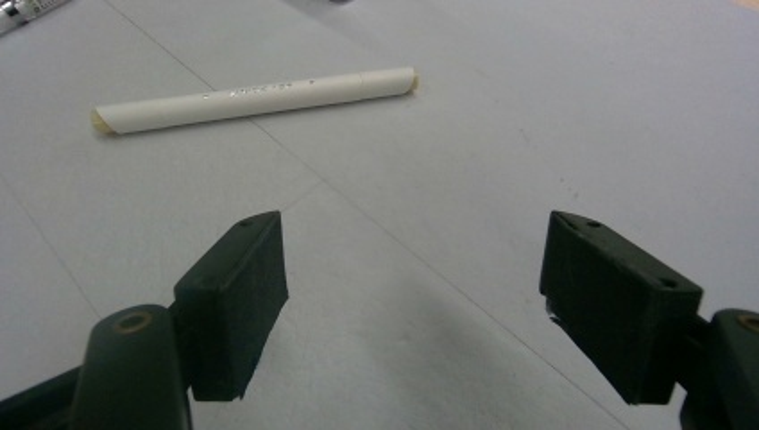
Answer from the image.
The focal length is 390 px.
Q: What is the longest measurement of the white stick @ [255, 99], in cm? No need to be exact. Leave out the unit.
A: 15
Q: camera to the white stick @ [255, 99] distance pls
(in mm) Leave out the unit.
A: 177
